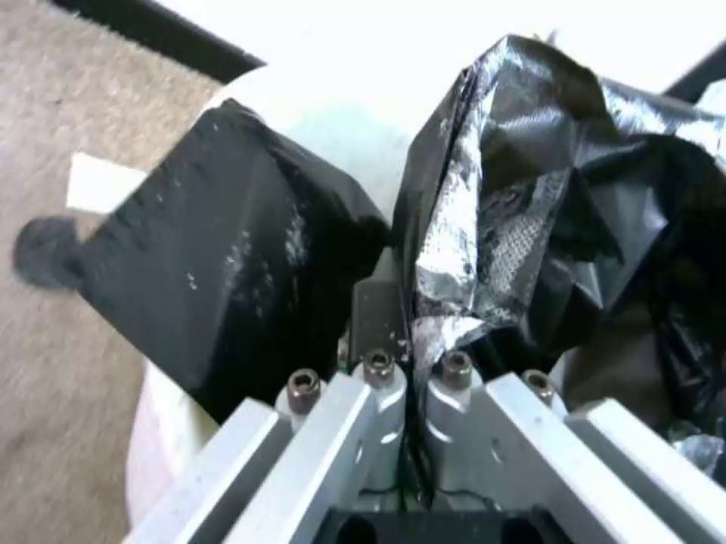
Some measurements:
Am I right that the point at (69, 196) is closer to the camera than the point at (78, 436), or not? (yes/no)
No.
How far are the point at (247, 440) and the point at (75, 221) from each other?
15.1 inches.
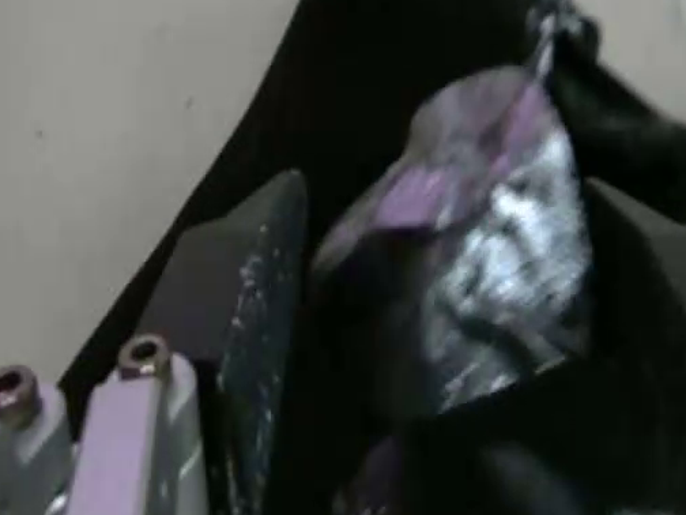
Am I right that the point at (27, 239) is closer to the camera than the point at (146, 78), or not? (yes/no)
No.
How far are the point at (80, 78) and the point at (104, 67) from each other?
0.8 inches.
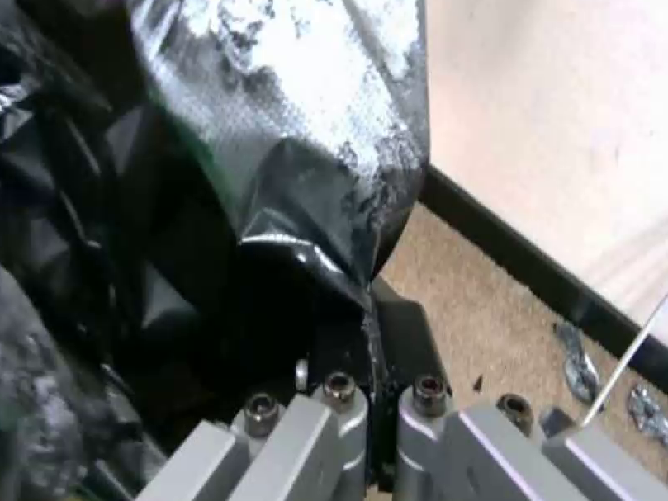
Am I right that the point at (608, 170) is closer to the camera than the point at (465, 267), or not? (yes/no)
Yes.
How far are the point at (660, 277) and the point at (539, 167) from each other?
7.6 inches.
